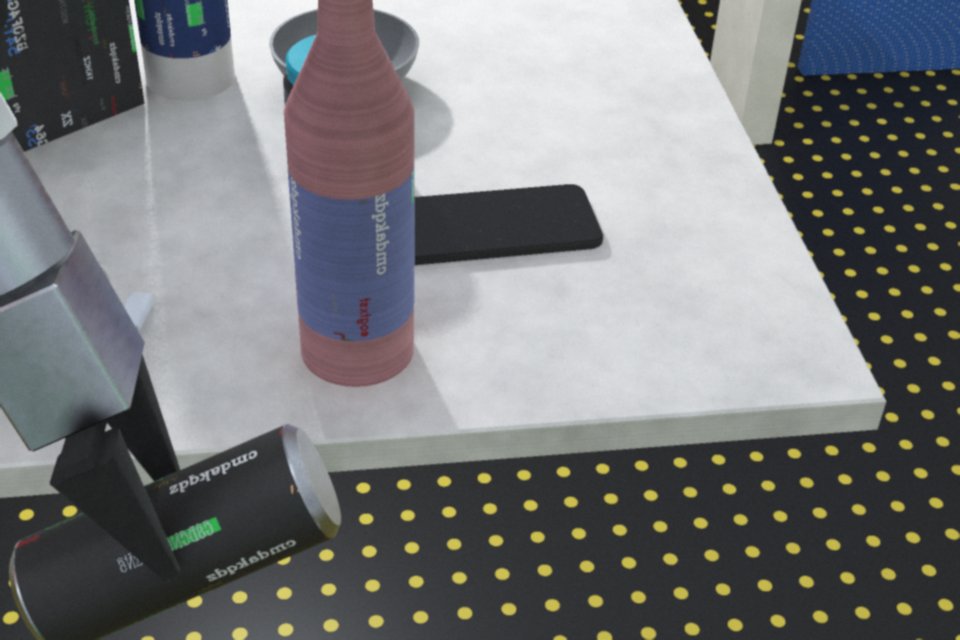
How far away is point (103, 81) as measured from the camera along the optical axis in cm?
108.6

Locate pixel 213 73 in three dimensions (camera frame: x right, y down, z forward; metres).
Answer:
(-0.223, -0.207, 1.128)

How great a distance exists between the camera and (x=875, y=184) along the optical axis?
2485 mm

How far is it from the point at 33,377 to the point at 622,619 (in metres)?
1.315

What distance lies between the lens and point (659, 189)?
1058mm

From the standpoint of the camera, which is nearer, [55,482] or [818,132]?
[55,482]

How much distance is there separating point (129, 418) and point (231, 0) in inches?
30.26

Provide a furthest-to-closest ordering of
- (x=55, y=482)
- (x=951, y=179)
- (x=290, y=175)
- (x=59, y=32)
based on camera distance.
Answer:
(x=951, y=179), (x=59, y=32), (x=290, y=175), (x=55, y=482)

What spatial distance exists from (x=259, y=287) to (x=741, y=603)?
101.9 centimetres

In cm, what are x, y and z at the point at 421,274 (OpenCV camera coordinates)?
(-4.2, -3.3, 96.8)

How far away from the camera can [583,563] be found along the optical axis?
1791 mm

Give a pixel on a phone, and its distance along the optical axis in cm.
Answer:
(503, 224), 100.2 cm

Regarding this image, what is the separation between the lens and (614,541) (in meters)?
1.821

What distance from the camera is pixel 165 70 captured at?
1.117 meters

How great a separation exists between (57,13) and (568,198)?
0.414 m

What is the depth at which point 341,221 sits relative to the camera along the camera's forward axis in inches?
31.08

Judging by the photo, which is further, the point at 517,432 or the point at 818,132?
the point at 818,132

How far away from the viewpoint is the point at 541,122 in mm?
1126
